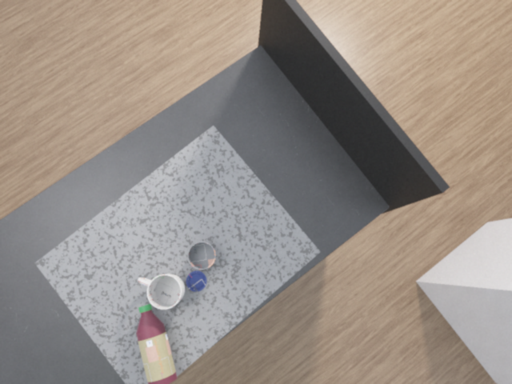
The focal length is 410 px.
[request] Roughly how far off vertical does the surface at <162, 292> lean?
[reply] about 90 degrees
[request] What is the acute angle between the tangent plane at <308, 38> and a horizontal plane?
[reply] about 90 degrees
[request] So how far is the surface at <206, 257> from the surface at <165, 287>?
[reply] about 12.4 cm
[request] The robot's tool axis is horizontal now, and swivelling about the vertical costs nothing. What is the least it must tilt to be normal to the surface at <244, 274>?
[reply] about 90 degrees
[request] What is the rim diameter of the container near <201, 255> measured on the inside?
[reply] about 6.4 cm
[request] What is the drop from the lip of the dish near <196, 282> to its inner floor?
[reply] about 0.6 cm
